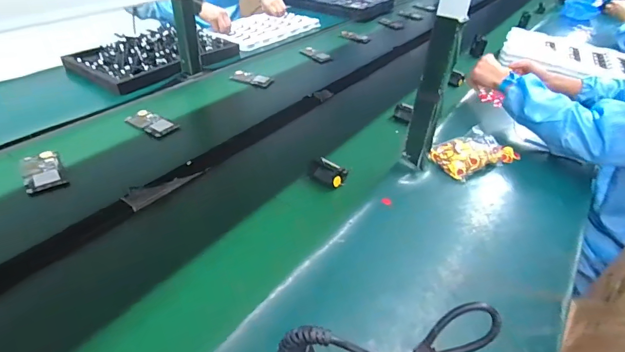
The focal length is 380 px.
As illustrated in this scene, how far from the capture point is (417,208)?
70.8cm

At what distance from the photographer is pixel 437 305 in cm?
55.5

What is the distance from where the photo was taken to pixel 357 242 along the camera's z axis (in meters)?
0.623

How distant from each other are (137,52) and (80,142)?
342mm

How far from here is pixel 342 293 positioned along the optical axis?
54.3cm

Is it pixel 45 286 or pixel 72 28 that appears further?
pixel 72 28

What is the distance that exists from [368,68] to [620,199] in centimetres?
73.0

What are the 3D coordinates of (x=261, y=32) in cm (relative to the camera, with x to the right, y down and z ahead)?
(-18.6, -51.8, 136.0)

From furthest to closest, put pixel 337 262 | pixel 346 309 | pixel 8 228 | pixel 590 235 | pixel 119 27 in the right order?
pixel 119 27 > pixel 590 235 > pixel 8 228 > pixel 337 262 > pixel 346 309

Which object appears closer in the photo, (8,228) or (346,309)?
(346,309)

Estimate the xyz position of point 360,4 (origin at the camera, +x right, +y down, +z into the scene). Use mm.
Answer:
(213, -753, 1647)

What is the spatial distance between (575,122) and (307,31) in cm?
97.9

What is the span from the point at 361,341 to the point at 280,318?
0.109 meters

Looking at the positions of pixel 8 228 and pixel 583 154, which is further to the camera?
pixel 583 154

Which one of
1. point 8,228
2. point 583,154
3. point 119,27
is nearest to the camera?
point 8,228

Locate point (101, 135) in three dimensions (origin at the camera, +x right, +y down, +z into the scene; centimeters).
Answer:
(-45.7, -8.7, 81.5)

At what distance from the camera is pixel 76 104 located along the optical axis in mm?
1054

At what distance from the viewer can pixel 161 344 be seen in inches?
20.37

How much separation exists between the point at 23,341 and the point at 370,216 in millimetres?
571

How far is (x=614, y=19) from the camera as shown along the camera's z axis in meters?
1.602

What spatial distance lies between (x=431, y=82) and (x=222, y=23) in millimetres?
897

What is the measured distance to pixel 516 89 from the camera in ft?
2.918

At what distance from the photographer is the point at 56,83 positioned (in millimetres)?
1051
